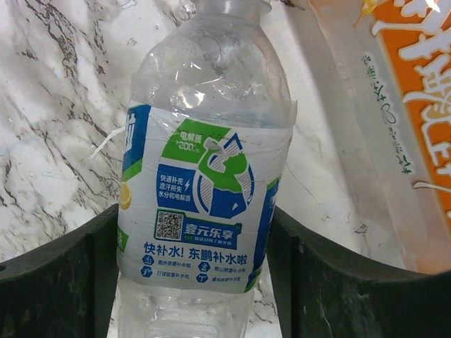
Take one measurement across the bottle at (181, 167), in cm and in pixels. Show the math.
Real size: about 5.6 cm
Edges: (123, 162), (280, 177)
Size in the image = sqrt((280 - 123)^2 + (177 - 162)^2) = 158 px
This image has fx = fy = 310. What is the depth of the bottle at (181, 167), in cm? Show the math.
Depth = focal length * real size / size in the image = 310 * 5.6 / 158 = 11.0 cm
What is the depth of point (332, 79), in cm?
16.1
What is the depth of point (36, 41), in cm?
15.2
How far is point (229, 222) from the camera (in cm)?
10.8
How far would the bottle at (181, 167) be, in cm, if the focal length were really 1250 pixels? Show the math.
Depth = focal length * real size / size in the image = 1250 * 5.6 / 158 = 44.3 cm
